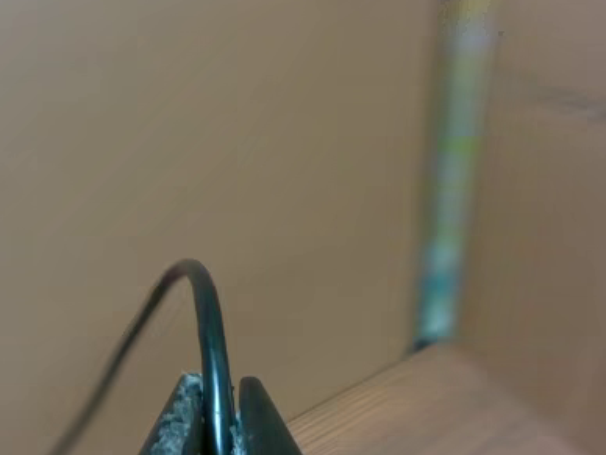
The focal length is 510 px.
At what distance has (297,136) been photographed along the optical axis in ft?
1.805

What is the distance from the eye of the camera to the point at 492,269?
28.37 inches

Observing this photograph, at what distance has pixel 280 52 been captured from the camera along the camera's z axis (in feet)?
1.623

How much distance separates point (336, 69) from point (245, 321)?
312mm

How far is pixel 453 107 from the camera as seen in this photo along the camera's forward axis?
66.2 centimetres

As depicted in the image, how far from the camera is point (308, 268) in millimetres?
648

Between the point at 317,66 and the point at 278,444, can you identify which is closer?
the point at 278,444

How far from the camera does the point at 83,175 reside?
431 mm

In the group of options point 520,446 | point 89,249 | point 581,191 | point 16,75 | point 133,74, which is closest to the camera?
point 16,75

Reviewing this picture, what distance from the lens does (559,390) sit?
69.8cm

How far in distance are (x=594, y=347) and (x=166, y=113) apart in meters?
0.547

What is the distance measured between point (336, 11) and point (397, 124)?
169 millimetres

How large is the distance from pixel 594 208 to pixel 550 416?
1.038ft

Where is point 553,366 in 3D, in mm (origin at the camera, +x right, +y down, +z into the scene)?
(314, 176, 694)

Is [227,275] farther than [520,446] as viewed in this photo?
No

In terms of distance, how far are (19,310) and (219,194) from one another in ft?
0.739

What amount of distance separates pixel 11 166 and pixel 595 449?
74.2cm

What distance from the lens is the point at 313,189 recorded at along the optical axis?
0.598 meters

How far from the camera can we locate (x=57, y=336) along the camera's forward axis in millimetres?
482

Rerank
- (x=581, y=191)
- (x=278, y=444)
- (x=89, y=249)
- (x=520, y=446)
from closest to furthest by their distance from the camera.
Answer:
(x=278, y=444) → (x=89, y=249) → (x=581, y=191) → (x=520, y=446)

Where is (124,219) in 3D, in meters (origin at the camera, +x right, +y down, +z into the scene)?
(-0.173, -0.008, 0.473)

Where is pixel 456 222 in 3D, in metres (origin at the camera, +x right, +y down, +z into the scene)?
(0.212, -0.007, 0.746)

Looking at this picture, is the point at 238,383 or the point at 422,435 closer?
the point at 238,383
